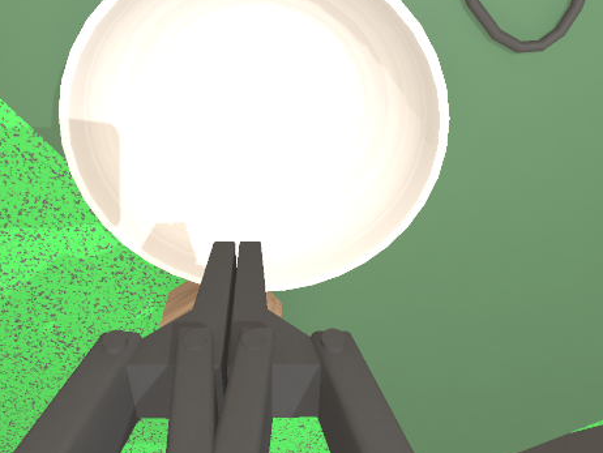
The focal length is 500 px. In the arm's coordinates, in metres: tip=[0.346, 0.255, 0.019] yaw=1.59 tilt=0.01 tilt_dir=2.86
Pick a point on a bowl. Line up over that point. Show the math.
Bowl: pixel (253, 110)
Spot straight below the gripper: (252, 120)
Offset right in the picture ≈ 0.000 m
Offset up in the picture ≈ 0.004 m
Picture right, in the arm's axes = (cos(yaw), sin(yaw)) = (cos(1.59), sin(1.59)) = (-0.019, 1.000)
Picture up, in the arm's axes = (-sin(yaw), cos(yaw)) = (-1.000, -0.019)
Move = offset right × picture right + offset up × picture up = 0.000 × (-0.019, 1.000) + 0.004 × (-1.000, -0.019) = (-0.004, 0.000) m
Goal = tip + move = (0.346, 0.255) + (-0.004, 0.000) = (0.342, 0.255) m
Distance to move = √((-0.004)² + 0.000²) = 0.004 m
Lined up before the move (within 0.02 m)? 0.004 < 0.02, so yes
